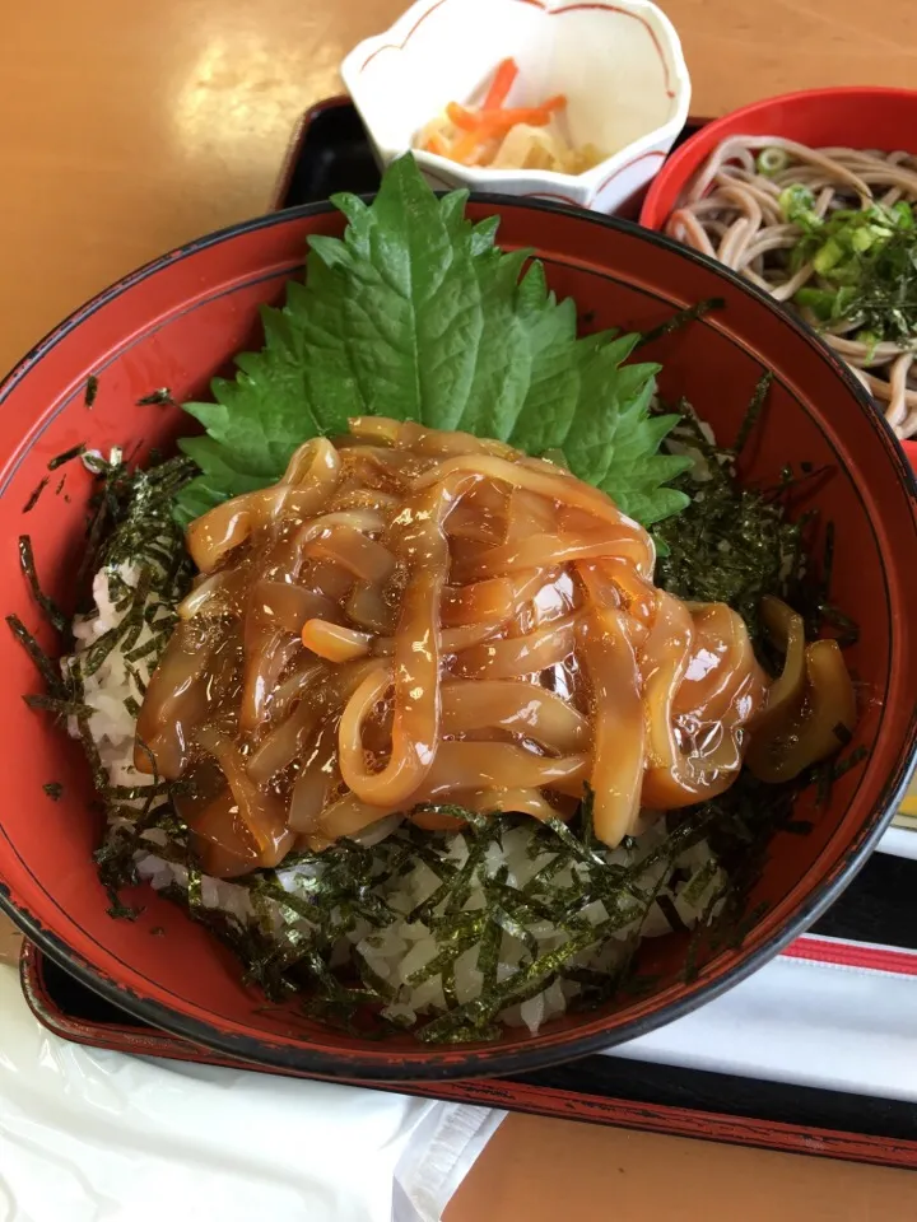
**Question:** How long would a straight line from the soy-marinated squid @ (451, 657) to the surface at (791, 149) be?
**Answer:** 16.4cm

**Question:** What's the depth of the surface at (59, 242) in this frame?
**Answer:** 29.3cm

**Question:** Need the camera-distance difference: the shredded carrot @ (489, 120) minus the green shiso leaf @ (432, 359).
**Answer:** 4.7cm

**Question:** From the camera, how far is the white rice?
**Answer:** 19.8cm

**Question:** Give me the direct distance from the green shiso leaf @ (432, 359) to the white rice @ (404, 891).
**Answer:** 9.3cm

